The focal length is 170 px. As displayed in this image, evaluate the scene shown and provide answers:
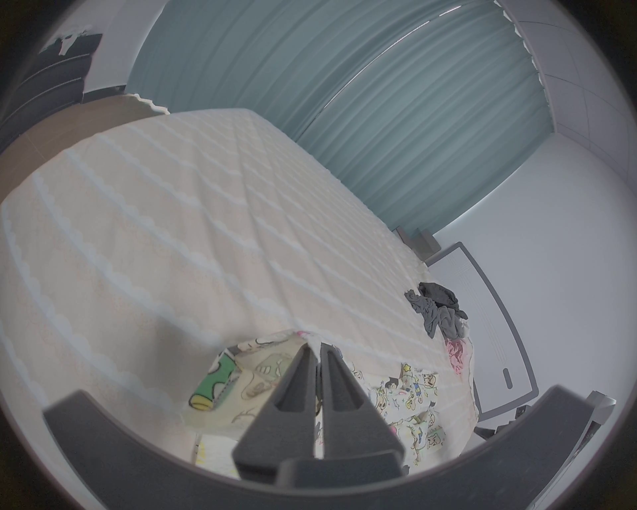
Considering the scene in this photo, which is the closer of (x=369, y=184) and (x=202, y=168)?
(x=202, y=168)

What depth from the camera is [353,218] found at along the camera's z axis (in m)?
0.761

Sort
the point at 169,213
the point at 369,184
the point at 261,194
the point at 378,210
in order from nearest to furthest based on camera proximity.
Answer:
the point at 169,213, the point at 261,194, the point at 369,184, the point at 378,210

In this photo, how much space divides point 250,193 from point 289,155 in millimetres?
454

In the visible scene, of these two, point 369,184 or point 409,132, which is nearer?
point 409,132

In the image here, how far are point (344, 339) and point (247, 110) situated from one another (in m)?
1.110

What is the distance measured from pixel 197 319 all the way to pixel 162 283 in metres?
0.056

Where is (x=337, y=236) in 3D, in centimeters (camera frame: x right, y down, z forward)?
(6.0, -5.7, 52.5)

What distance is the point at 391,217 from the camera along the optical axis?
5.342ft

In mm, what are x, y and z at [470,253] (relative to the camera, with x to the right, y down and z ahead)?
(1435, -12, 1283)

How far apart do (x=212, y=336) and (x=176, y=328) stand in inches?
1.51

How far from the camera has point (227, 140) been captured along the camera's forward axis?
39.7 centimetres

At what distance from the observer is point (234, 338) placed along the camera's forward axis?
168mm

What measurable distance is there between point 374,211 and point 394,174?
0.394m

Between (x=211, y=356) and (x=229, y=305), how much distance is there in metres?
0.063

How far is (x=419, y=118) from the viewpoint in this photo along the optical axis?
3.149 feet

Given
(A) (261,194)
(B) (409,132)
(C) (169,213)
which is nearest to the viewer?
(C) (169,213)

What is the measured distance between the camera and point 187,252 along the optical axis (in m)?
0.183

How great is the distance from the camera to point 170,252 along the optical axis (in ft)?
0.546

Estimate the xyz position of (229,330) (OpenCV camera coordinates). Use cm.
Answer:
(-9.9, 8.5, 17.0)

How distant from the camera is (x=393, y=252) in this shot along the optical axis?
2.996ft

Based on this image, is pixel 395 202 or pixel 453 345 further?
pixel 395 202

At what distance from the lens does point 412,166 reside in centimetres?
123.9
